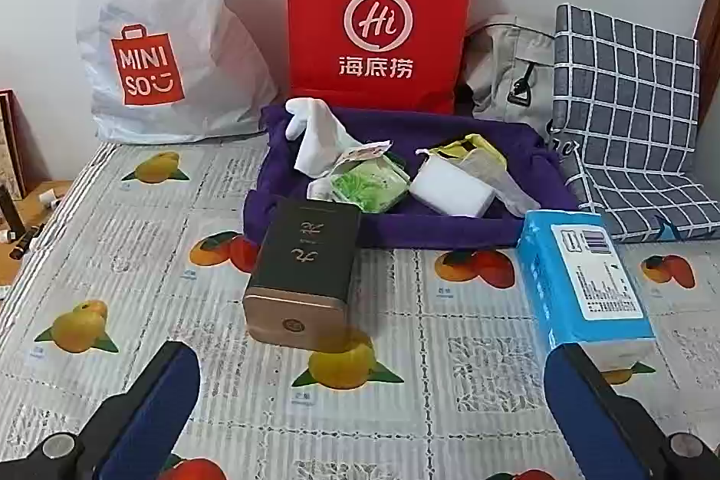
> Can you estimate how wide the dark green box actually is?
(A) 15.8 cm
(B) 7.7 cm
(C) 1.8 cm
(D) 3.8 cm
B
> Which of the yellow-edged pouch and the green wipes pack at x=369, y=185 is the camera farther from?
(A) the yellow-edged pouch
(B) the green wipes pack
A
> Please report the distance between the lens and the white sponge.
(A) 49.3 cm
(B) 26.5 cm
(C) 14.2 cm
A
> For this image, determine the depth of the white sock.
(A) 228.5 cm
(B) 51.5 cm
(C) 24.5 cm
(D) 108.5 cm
B
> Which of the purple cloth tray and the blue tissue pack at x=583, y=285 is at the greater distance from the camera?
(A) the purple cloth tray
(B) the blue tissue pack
A
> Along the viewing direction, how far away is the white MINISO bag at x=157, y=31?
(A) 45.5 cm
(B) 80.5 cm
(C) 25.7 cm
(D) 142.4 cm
A
